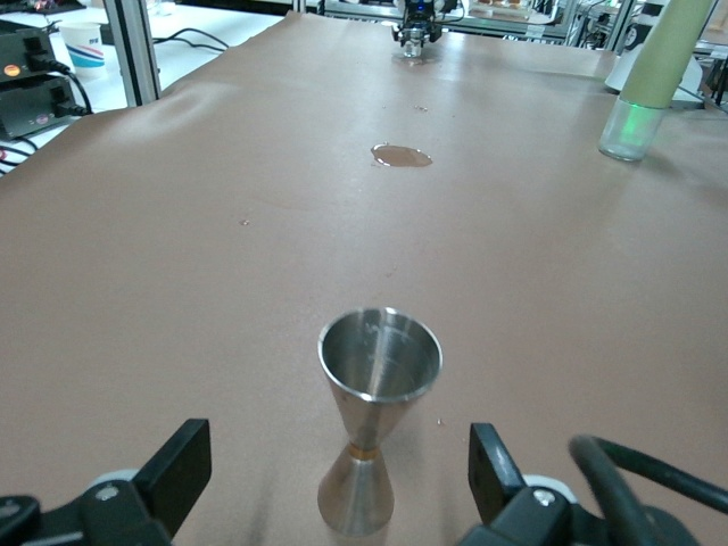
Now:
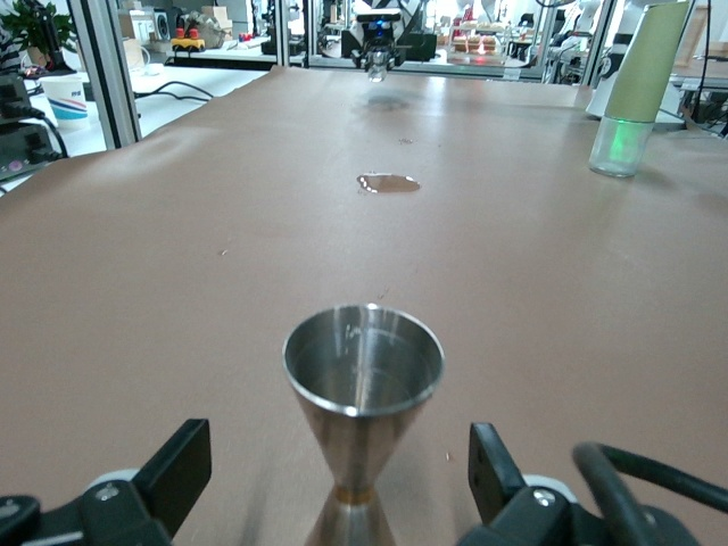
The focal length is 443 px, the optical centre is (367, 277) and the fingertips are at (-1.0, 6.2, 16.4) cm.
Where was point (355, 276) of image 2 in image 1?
[366, 254]
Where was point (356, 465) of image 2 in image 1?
[367, 431]
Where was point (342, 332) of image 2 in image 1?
[363, 328]
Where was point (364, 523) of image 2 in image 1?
[370, 474]
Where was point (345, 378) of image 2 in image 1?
[363, 363]
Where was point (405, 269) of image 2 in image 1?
[413, 248]
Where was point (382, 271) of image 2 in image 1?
[392, 249]
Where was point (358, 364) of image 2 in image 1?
[375, 353]
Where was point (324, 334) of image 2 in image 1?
[349, 331]
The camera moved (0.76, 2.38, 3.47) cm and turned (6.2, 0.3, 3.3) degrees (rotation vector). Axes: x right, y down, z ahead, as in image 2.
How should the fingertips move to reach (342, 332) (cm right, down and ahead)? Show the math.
Same point in image 1: (363, 328)
Lens distortion: small
With the camera's turn undone = (363, 328) rotated by (-6.2, -0.3, -3.3) degrees = (365, 378)
Shift in y = 378 - 332 = 46 px
Pixels from centre = 378 - 277 = 101 px
Depth = (focal length * move down - pixels from centre * move ahead) / shift = (443 * 2.38 - 101 * 3.47) / 46 = (1054.34 - 350.47) / 46 = 703.87 / 46 = 15.3 cm
Right of the camera = (x - centre x) * depth / focal length = (342 - 367) * 15.3 / 443 = -0.9 cm
Down from the camera = (y - centre y) * depth / focal length = (332 - 277) * 15.3 / 443 = 1.9 cm
From the fingertips = (right, down, depth) - fingertips = (-0.9, 1.9, 15.3) - (-1.0, 6.2, 16.4) = (0.1, -4.3, -1.1) cm
Would closing now pinch that exact spot? no
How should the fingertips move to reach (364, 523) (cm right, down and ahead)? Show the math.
Same point in image 1: (370, 474)
Lens distortion: small
With the camera's turn undone = (370, 474) rotated by (-6.2, -0.3, -3.3) degrees = (381, 534)
Shift in x = 381 - 364 = 17 px
Pixels from centre = 381 - 367 = 14 px
Depth = (focal length * move right - pixels from centre * move ahead) / shift = (443 * 0.76 - 14 * 3.47) / 17 = (336.68 - 48.58) / 17 = 288.1 / 17 = 16.9 cm
Right of the camera = (x - centre x) * depth / focal length = (364 - 367) * 16.9 / 443 = -0.1 cm
Down from the camera = (y - centre y) * depth / focal length = (523 - 277) * 16.9 / 443 = 9.4 cm
From the fingertips = (right, down, depth) - fingertips = (-0.1, 9.4, 16.9) - (-1.0, 6.2, 16.4) = (0.9, 3.2, 0.5) cm
Would closing now pinch that exact spot? no
